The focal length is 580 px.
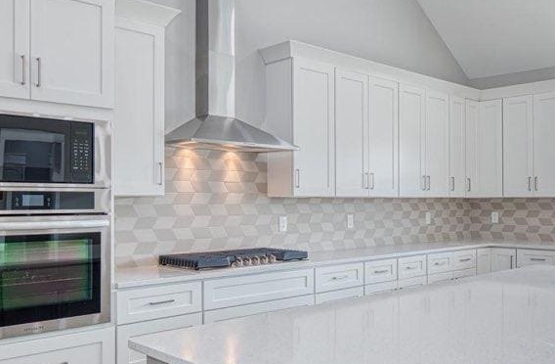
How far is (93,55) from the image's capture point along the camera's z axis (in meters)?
3.15

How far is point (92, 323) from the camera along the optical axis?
3.06 m

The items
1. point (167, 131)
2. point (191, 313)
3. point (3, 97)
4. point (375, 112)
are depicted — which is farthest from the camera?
point (375, 112)

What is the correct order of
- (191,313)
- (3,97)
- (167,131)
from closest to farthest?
1. (3,97)
2. (191,313)
3. (167,131)

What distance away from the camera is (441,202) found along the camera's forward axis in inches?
239

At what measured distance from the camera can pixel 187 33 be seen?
4158 mm

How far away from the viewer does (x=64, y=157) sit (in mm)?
3013

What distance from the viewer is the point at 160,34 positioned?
373 cm

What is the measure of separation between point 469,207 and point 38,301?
15.8 ft

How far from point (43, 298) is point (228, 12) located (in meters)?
2.28

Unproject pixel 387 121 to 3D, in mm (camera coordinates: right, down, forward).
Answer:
(964, -524, 5052)

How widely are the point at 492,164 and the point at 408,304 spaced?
406 cm

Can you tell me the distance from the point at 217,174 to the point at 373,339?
2770 mm

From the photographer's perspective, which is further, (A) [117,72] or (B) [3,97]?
(A) [117,72]

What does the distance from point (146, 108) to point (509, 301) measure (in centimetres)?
239

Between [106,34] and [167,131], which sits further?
[167,131]

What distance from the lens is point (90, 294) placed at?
3062 mm

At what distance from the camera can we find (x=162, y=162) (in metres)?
3.68

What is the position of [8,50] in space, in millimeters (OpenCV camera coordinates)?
(-1233, -603, 2904)

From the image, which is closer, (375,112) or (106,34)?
(106,34)

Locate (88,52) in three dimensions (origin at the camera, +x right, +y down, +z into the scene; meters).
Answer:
(-0.95, -0.65, 3.14)

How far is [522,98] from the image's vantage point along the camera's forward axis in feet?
18.6

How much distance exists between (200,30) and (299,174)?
121 cm
